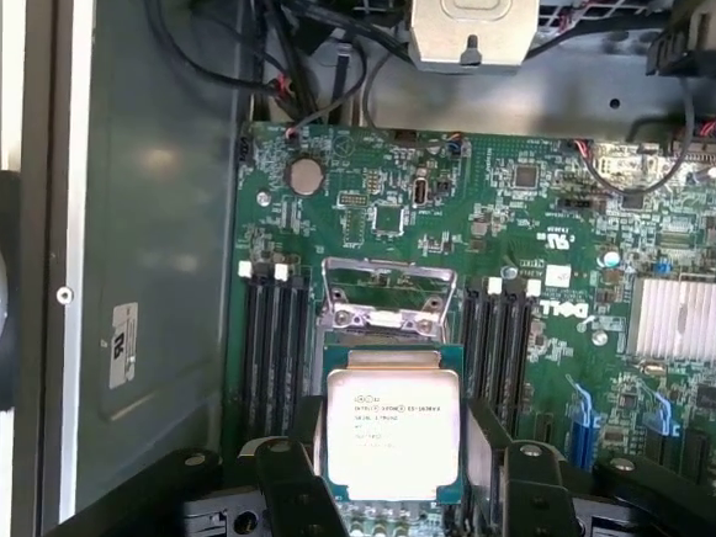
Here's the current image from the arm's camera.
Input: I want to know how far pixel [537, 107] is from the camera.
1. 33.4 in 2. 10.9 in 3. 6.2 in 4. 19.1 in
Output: 2
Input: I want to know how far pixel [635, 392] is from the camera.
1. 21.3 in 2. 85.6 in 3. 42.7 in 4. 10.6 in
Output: 4
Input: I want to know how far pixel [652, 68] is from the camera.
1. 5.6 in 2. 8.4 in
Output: 2
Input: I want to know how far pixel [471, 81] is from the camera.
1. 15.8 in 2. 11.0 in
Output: 2
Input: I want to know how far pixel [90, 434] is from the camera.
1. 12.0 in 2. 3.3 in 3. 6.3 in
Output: 3
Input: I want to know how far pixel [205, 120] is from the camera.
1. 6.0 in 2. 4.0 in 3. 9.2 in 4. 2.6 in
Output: 3
